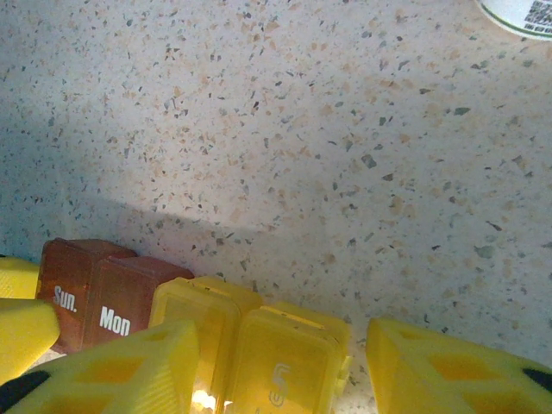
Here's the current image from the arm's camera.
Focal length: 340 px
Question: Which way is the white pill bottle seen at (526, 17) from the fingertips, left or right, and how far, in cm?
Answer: right 5.8cm

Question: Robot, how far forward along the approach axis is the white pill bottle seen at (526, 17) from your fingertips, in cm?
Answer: about 2.4cm

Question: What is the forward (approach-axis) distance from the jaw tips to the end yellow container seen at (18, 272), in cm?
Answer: about 4.5cm

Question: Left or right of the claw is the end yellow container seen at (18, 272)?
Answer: left

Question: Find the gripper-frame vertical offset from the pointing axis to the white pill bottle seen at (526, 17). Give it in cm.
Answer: up 7.8cm

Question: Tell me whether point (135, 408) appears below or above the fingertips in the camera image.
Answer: below

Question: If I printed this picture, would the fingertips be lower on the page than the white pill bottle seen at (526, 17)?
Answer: yes

